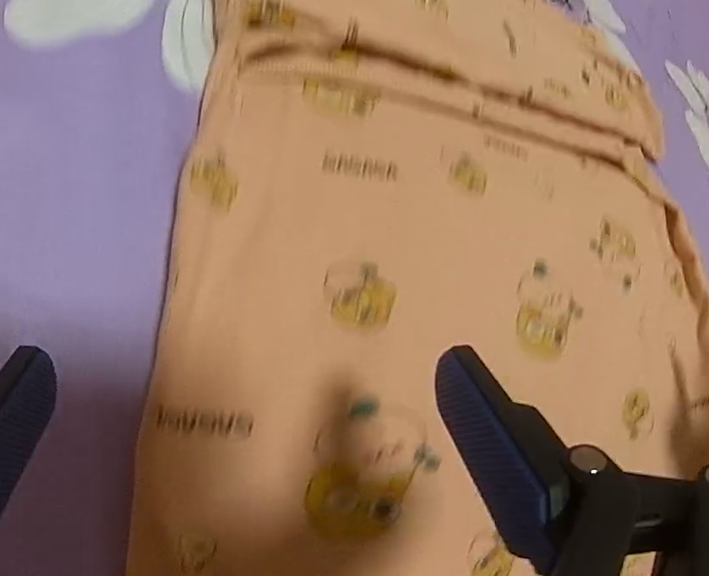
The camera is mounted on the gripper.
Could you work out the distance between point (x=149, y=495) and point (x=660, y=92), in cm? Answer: Looks like 53.6 cm.
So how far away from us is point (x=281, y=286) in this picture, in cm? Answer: Point (x=281, y=286) sits about 17.2 cm away.
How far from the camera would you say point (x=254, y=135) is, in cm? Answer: Approximately 19.1 cm.
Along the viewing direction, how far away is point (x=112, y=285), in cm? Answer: Somewhere near 15.1 cm.
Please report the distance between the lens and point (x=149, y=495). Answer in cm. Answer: 12.9 cm or so.
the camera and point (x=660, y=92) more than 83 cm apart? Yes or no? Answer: no
